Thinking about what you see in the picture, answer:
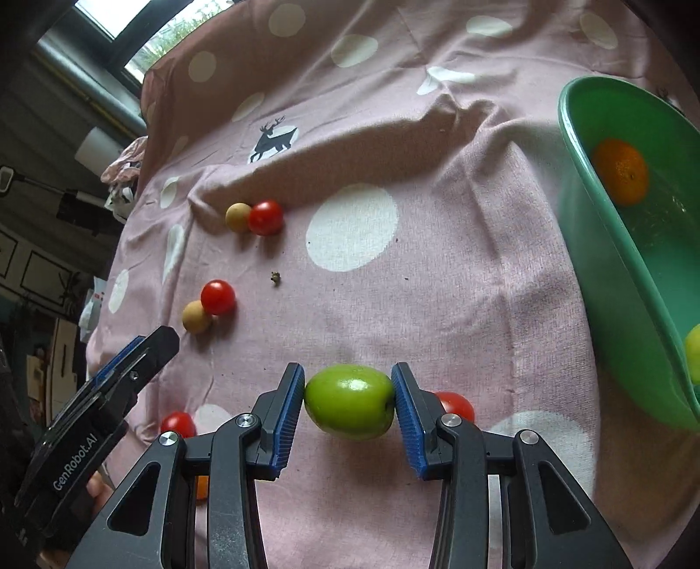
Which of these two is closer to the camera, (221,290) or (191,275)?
(221,290)

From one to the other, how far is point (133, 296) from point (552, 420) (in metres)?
0.42

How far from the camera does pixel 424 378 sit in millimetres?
127

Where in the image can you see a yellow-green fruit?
[693,352]

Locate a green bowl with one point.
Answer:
[582, 209]

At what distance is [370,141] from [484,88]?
127 mm

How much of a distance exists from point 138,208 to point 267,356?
449 millimetres

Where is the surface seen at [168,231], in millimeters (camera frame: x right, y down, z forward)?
(-206, -78, 250)

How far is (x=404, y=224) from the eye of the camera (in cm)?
16.3

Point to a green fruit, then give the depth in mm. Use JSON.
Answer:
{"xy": [349, 401], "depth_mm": 101}

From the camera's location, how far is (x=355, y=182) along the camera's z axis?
18.9 centimetres

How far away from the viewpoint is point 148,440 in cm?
14.9

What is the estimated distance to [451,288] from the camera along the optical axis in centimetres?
13.4

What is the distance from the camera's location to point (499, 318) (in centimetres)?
11.0

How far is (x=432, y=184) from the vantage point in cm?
16.1

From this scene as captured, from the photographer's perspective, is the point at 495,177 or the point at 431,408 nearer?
the point at 431,408

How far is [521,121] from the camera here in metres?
0.11

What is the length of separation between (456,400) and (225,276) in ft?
0.64

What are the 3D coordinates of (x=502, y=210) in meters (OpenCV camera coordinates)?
(0.080, -0.047, 0.119)

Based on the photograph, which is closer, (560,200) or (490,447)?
(490,447)
